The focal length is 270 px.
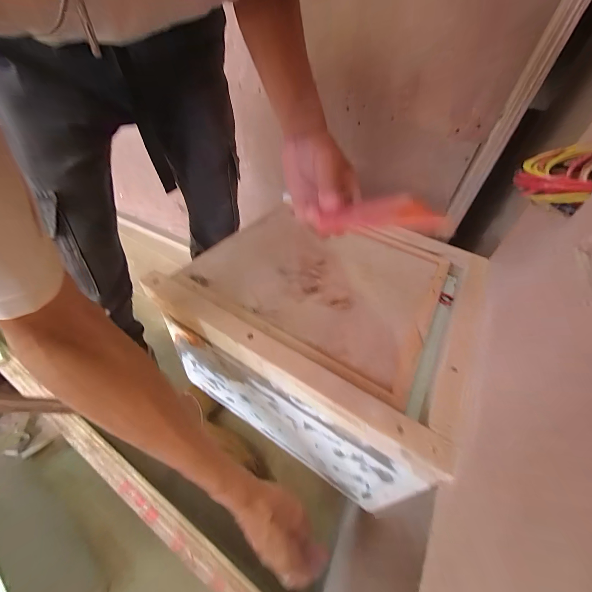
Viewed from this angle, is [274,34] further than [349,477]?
No

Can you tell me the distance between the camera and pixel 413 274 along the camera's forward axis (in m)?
0.416

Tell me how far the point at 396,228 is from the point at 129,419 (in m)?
0.490

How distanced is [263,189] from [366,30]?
0.411m

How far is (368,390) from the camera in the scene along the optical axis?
0.265 meters

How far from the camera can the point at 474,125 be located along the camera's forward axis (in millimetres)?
542

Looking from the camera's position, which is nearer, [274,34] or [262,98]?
[274,34]

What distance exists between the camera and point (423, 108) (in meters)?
0.562

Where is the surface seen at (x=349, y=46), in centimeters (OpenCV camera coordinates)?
(11.4, -53.3, 56.7)

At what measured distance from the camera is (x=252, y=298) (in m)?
0.351

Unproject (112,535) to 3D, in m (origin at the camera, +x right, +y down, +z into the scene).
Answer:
(-0.379, 0.495, 0.549)

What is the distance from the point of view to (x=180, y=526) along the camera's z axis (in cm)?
43.0

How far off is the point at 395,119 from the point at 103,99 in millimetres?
554

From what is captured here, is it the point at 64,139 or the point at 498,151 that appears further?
the point at 498,151

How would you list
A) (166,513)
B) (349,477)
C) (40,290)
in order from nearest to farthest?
(40,290), (349,477), (166,513)

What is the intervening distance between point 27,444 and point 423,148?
119.0cm

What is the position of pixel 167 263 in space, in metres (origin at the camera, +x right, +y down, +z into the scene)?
(-0.596, -0.151, 1.228)

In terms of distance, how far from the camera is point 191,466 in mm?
271

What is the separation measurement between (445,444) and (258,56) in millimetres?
452

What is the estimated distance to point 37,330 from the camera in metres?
0.215

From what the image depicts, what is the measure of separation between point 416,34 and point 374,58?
0.270 feet

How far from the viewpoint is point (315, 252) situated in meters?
0.426

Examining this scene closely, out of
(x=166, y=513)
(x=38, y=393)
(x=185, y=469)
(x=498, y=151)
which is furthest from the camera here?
(x=38, y=393)
